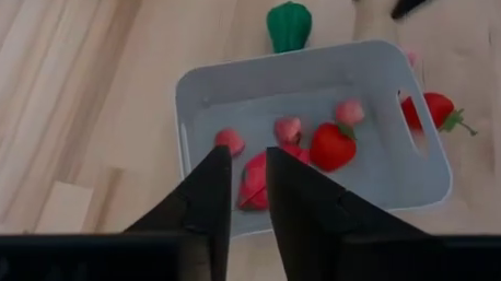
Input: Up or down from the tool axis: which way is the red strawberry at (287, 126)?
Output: down
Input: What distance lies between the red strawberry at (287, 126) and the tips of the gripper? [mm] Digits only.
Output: 234
